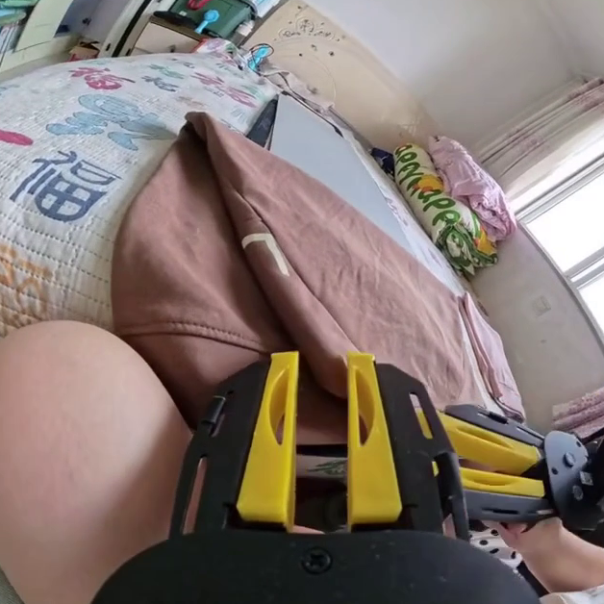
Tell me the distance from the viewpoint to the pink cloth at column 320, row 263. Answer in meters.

about 0.39 m

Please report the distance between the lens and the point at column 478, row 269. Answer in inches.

about 95 in

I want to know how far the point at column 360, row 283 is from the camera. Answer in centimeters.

about 42 cm

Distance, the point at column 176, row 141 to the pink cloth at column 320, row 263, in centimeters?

about 36 cm

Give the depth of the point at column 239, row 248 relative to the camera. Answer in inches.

about 13 in

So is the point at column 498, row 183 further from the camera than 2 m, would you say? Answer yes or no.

yes

